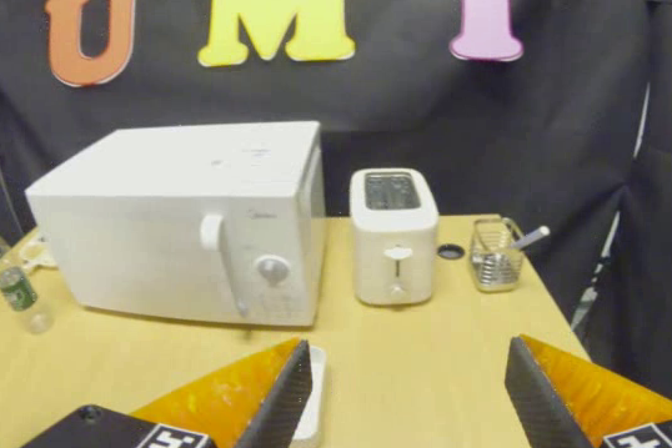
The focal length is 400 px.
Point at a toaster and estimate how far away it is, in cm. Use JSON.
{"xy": [394, 233], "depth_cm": 54.6}
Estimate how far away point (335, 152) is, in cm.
91.7
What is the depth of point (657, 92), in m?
0.839
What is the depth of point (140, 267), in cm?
46.5
